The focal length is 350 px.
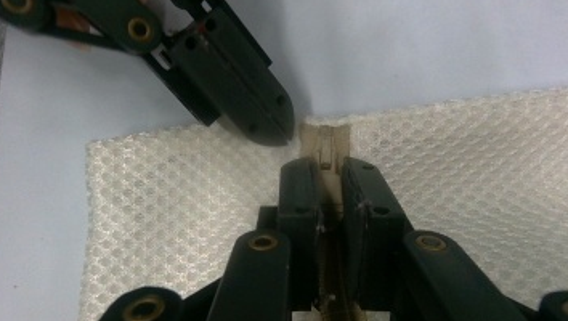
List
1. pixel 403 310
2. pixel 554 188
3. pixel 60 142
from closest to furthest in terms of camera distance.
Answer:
pixel 403 310, pixel 554 188, pixel 60 142

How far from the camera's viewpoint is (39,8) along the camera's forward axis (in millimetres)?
76

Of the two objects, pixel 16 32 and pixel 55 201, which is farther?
pixel 16 32

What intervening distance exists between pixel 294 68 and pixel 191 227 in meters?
0.068

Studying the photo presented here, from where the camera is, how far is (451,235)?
0.108 m

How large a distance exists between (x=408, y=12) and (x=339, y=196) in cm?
8.5

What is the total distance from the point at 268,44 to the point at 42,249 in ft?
0.355

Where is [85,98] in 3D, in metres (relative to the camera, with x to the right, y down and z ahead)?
(-0.075, -0.023, 0.134)

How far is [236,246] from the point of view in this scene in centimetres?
6.6

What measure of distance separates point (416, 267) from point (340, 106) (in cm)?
7.6

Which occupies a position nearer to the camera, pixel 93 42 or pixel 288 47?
pixel 93 42

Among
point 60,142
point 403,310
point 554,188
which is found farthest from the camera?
point 60,142

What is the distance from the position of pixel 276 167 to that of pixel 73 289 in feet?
0.257

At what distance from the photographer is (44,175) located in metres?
0.127

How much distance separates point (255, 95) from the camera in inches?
3.80

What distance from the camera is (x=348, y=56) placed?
0.430 ft

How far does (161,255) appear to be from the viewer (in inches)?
4.43

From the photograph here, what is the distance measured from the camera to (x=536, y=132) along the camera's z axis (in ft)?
0.378

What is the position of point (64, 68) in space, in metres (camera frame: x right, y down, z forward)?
(-0.086, -0.036, 0.139)

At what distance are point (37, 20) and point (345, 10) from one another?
102 millimetres

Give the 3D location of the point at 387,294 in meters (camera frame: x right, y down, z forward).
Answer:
(0.022, 0.028, 0.072)

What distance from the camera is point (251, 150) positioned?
0.392ft
